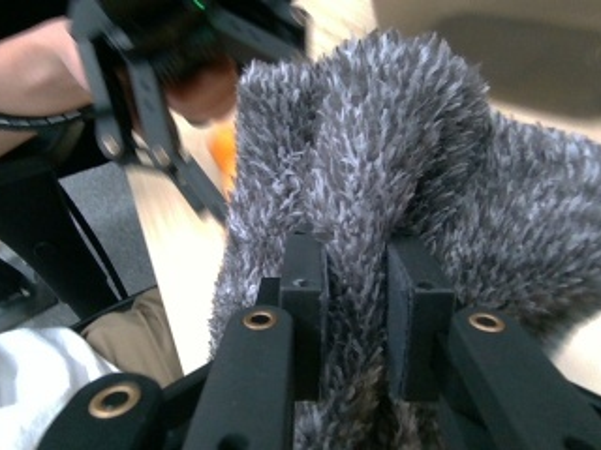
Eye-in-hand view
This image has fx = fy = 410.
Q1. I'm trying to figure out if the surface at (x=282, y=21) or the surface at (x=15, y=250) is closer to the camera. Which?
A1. surface at (x=282, y=21)

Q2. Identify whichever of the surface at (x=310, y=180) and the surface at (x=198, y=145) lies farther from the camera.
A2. surface at (x=198, y=145)

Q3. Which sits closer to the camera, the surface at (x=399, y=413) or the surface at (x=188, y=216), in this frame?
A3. surface at (x=399, y=413)

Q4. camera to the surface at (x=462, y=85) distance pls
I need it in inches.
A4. 3.2

